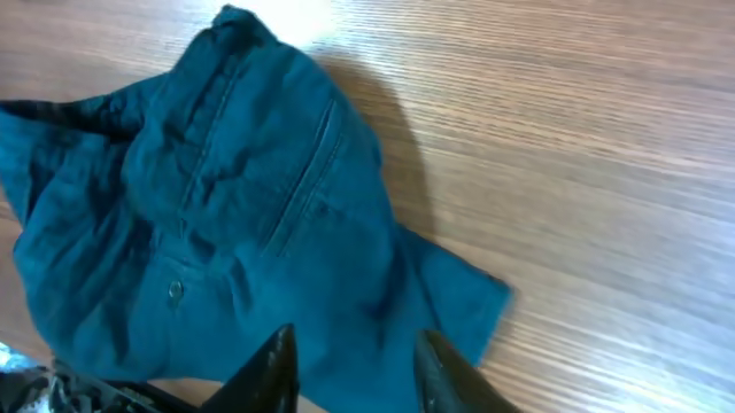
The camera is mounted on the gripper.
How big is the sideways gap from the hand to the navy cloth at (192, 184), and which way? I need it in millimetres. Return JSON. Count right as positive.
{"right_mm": -104}
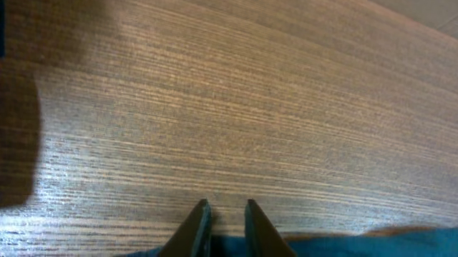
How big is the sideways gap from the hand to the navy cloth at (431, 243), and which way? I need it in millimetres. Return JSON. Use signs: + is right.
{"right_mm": 126}
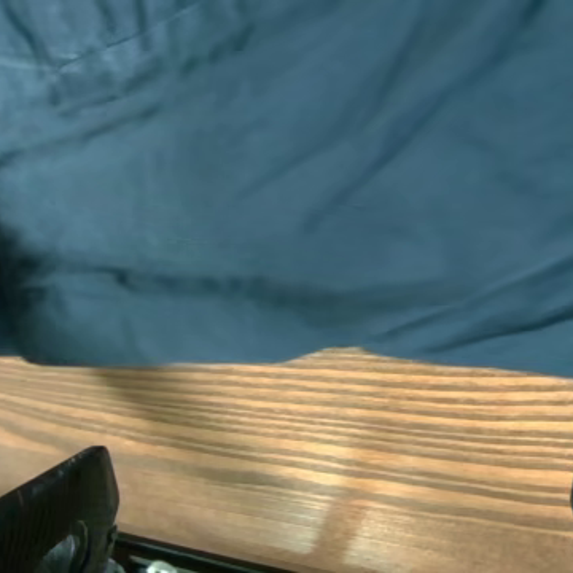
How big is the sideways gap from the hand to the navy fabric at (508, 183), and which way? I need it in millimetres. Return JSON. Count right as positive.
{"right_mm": 61}
